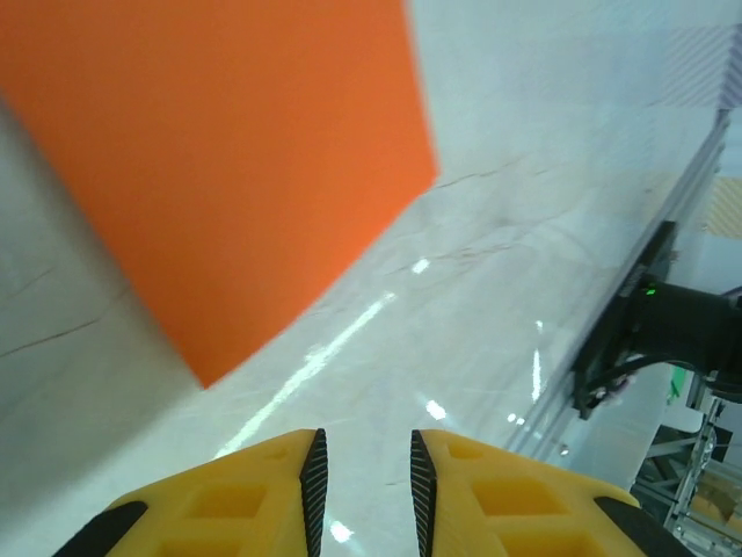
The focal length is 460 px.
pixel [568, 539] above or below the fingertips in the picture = below
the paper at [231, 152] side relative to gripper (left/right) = left
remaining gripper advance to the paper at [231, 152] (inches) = 1
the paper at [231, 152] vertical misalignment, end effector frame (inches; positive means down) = -2
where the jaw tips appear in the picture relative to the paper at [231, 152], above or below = below
